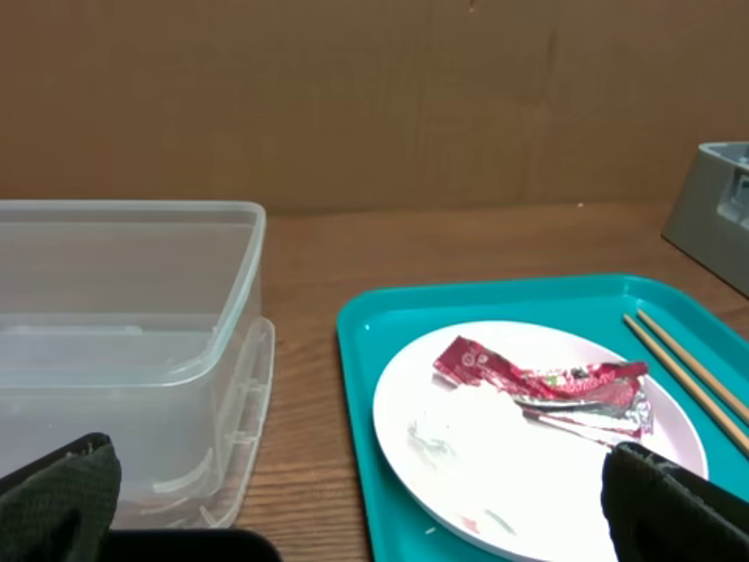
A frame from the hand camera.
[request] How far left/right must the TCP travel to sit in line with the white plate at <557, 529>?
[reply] right by 3.9 inches
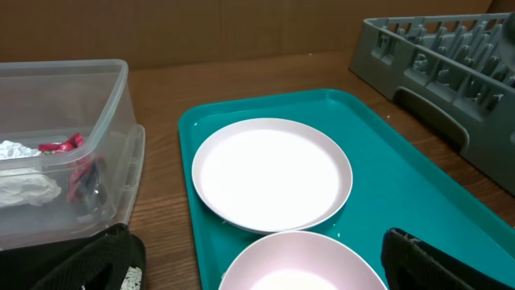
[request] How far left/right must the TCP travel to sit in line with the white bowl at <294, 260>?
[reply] right by 1.2 inches
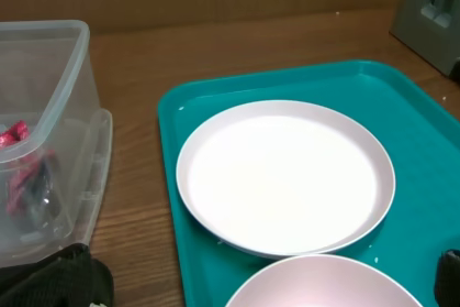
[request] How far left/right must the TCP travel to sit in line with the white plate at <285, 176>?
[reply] right by 0.7 inches
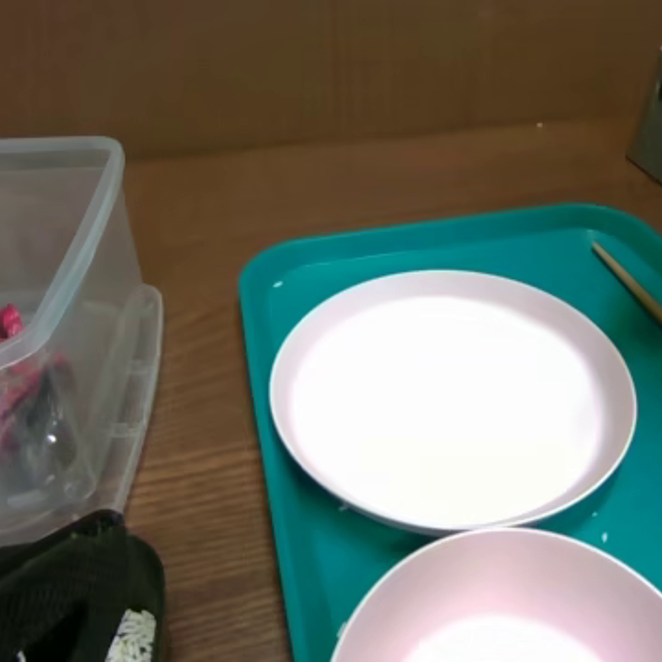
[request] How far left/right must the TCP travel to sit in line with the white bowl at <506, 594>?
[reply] right by 1.2 inches
